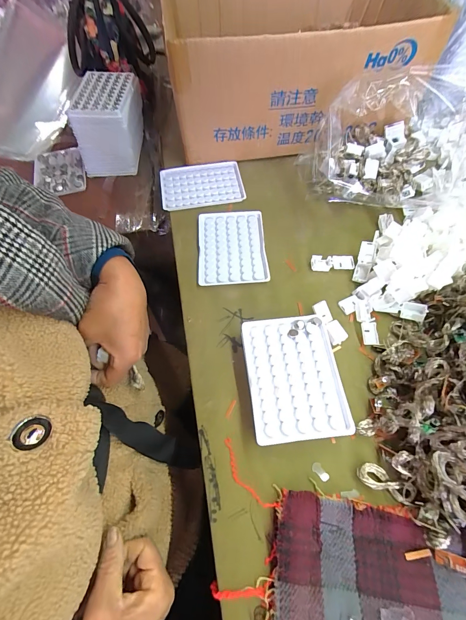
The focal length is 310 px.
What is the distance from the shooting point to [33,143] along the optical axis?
65.6cm

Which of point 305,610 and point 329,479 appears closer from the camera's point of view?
point 305,610

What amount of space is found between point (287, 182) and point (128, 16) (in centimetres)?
52.0

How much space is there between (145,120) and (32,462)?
25.63 inches

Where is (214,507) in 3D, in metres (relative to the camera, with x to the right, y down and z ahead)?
(-0.017, 0.185, 0.288)

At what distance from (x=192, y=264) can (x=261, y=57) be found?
0.889 feet

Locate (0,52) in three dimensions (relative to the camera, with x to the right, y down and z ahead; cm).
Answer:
(-53.8, -59.9, 71.2)

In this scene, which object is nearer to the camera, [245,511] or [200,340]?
[245,511]

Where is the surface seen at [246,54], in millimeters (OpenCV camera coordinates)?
(17, -316, 379)

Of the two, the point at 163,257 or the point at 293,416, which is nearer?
the point at 293,416

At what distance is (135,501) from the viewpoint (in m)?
0.31

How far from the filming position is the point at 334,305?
1.281ft

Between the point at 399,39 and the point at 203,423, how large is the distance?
532 millimetres

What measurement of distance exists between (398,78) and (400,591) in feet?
1.80

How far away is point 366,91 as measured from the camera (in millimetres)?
405

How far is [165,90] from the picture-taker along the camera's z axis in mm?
671

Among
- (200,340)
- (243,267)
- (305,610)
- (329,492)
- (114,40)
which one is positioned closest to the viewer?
(305,610)

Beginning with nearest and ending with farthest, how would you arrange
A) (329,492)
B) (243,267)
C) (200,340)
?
(329,492), (200,340), (243,267)

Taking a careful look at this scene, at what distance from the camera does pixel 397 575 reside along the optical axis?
249mm

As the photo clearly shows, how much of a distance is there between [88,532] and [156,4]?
3.991ft

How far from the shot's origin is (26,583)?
0.19 meters

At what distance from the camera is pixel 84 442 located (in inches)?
8.78

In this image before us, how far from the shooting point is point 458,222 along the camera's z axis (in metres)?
0.41
